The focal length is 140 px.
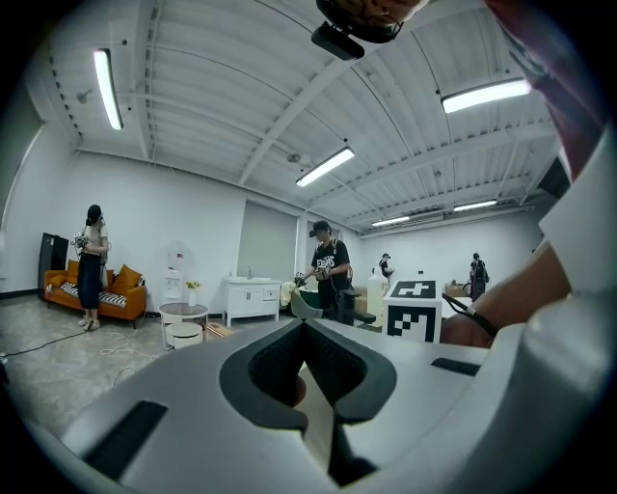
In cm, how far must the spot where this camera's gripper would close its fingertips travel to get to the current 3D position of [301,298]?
133.3

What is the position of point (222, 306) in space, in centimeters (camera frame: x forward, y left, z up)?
(238.0, 153.7, -112.2)

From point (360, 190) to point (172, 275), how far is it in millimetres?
3929

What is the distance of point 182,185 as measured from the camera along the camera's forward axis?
206.0 cm

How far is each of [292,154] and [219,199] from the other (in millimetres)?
1712

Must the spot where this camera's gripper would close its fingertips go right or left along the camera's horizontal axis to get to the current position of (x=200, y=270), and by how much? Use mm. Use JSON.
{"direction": "left", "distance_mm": 1826}

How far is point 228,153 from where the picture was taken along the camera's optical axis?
2030 mm

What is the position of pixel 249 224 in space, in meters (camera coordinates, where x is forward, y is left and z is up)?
(2.933, 1.174, 0.461)

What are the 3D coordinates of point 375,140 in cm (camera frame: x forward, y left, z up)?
(168.3, -100.6, 151.1)

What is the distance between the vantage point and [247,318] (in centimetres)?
247.1

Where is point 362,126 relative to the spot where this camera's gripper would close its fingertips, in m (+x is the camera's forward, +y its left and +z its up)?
(1.391, -0.746, 1.607)

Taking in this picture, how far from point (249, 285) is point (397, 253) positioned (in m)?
4.62

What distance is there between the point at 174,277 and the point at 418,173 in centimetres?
456.7

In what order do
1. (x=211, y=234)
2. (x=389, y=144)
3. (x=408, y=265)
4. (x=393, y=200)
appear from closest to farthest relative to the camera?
(x=389, y=144)
(x=211, y=234)
(x=393, y=200)
(x=408, y=265)

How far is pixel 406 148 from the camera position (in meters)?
1.69

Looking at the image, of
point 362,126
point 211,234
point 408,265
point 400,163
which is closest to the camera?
point 362,126

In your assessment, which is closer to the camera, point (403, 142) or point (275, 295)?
point (403, 142)

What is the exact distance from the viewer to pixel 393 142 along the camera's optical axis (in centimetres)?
164.6

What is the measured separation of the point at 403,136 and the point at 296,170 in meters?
1.85

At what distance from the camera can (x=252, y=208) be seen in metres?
3.02

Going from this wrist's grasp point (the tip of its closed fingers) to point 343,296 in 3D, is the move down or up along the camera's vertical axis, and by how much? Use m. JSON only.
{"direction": "down", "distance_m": 0.111}

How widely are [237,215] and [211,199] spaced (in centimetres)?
59.8

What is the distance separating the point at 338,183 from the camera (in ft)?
9.52

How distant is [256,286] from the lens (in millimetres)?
2384

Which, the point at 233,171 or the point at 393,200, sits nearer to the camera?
the point at 233,171

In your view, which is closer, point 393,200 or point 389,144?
point 389,144

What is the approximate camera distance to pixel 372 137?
164.6 centimetres
